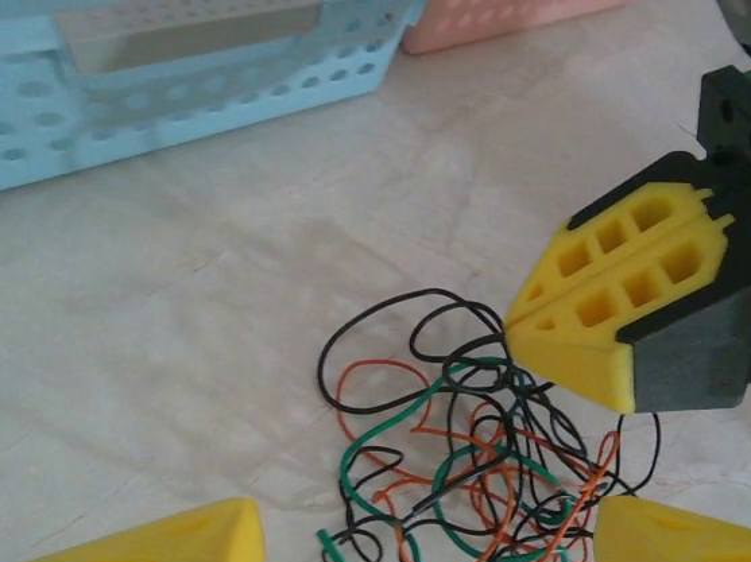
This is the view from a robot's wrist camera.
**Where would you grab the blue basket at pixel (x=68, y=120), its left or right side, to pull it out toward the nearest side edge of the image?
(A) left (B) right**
A

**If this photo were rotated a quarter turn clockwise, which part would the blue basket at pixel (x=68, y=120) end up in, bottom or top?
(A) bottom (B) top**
B

